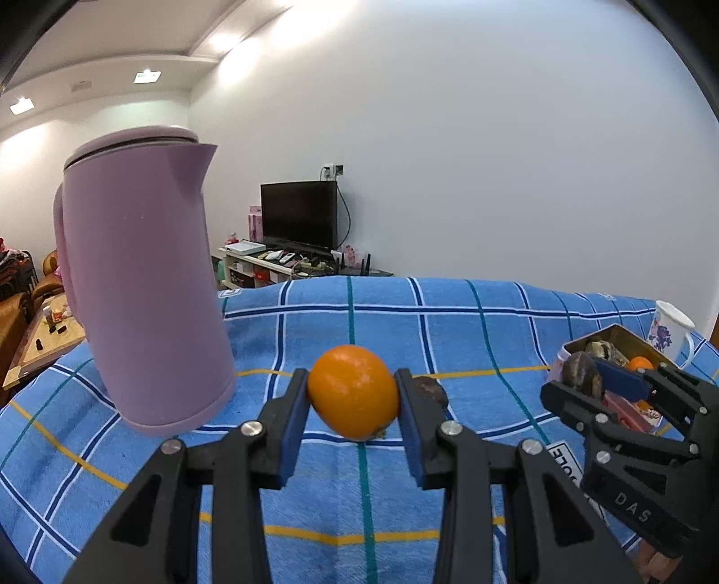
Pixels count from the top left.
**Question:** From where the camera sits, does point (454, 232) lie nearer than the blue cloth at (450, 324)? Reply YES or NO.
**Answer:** NO.

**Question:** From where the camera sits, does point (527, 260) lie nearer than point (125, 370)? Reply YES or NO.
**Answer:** NO.

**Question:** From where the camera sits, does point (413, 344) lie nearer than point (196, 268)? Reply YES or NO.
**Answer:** NO.

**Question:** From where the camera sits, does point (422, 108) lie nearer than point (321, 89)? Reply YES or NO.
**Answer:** YES.

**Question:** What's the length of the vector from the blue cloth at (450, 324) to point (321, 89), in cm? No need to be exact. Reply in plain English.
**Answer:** Estimated: 202 centimeters.

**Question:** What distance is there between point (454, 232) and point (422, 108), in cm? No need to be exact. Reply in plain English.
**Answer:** About 73 centimeters apart.

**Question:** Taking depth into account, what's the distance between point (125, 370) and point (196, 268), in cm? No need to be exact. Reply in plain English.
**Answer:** Just about 10 centimeters.

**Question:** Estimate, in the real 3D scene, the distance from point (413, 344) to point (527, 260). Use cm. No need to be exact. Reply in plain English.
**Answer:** My estimate is 119 centimeters.

